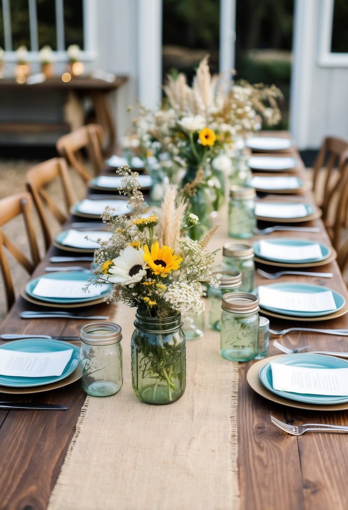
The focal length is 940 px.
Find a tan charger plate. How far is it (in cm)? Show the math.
Location: (299, 265)
Edges: (255, 261), (335, 259)
Apparent span = √((335 − 255)² + (261 − 259)²) = 80 px
Real span ≈ 22.6 cm
Distance = focal length × real span / apparent span = 940 × 22.6 / 80 = 265.6 cm
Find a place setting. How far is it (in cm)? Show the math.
Location: (64, 290)
Edges: (22, 290), (109, 290)
Apparent span = 109 − 22 = 87 px
Real span ≈ 22.9 cm
Distance = focal length × real span / apparent span = 940 × 22.9 / 87 = 247.4 cm
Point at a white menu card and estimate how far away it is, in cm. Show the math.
Location: (296, 300)
Edges: (258, 296), (335, 303)
Apparent span = √((335 − 258)² + (303 − 296)²) = 77 px
Real span ≈ 19.6 cm
Distance = focal length × real span / apparent span = 940 × 19.6 / 77 = 239.3 cm
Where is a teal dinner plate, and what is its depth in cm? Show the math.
Location: (303, 288)
Edges: (253, 292), (345, 302)
Apparent span = √((345 − 253)² + (302 − 292)²) = 93 px
Real span ≈ 24.4 cm
Distance = focal length × real span / apparent span = 940 × 24.4 / 93 = 246.6 cm
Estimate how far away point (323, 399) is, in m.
1.97
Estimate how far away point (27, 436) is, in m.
1.91
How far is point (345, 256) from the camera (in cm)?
320.8
